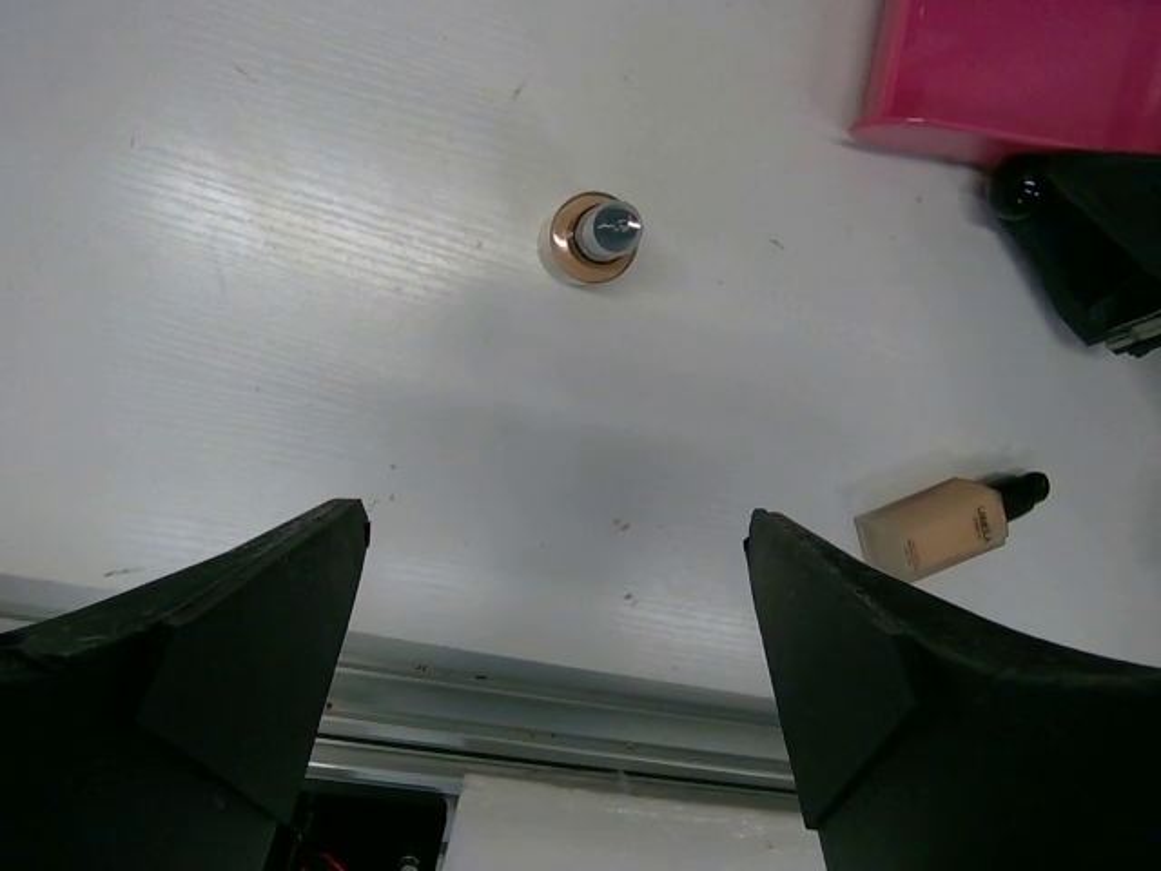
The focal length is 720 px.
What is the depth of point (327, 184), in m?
0.315
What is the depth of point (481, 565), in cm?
36.1
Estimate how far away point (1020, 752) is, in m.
0.058
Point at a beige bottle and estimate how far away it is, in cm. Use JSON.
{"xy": [926, 534], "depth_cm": 36.2}
